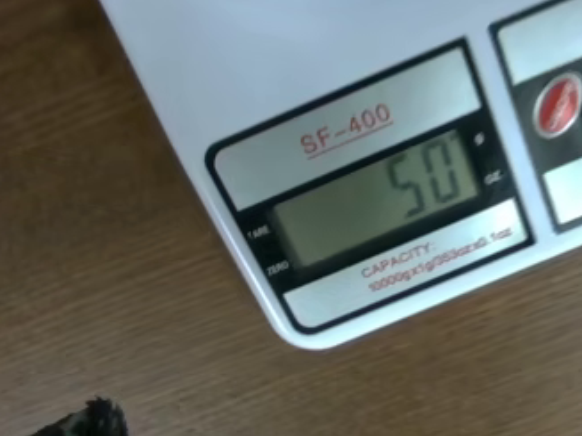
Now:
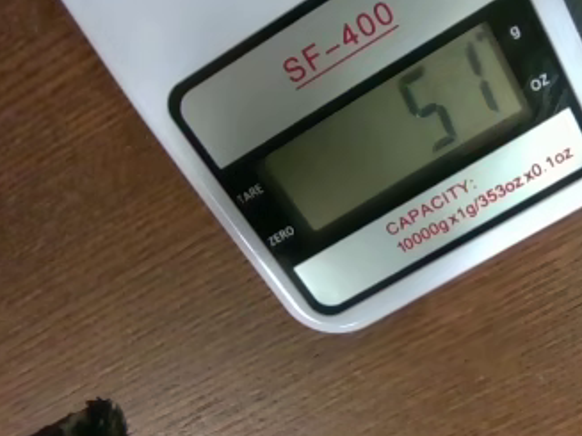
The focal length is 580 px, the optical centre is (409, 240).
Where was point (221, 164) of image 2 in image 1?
[239, 207]
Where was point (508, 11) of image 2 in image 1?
[475, 123]
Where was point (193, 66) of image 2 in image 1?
[229, 131]
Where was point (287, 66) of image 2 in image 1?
[303, 141]
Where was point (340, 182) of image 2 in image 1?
[331, 232]
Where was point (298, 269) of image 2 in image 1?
[286, 295]
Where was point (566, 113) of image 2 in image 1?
[510, 202]
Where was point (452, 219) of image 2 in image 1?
[414, 271]
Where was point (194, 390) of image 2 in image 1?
[178, 384]
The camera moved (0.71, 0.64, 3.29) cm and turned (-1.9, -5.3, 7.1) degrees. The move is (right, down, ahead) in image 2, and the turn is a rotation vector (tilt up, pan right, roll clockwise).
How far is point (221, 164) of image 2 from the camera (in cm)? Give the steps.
In image 1: (239, 207)
Lens distortion: small
With the camera's turn undone = (239, 207) rotated by (1.9, 5.3, -7.1) degrees = (292, 206)
Disparity in x = 292 - 221 = 71 px
Pixels from centre = 292 - 409 = -117 px
Depth = (focal length * move right - pixels from centre * move ahead) / disparity = (580 * 0.71 - (-117) * 3.29) / 71 = (411.8 - (-384.93)) / 71 = 796.73 / 71 = 11.2 cm
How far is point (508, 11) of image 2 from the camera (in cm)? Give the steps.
In image 1: (475, 123)
Lens distortion: small
With the camera's turn undone = (475, 123) rotated by (1.9, 5.3, -7.1) degrees = (514, 90)
Disparity in y = 90 - 11 = 79 px
Pixels from centre = 90 - 240 = -150 px
Depth = (focal length * move down - pixels from centre * move ahead) / disparity = (580 * 0.64 - (-150) * 3.29) / 79 = (371.2 - (-493.5)) / 79 = 864.7 / 79 = 10.9 cm
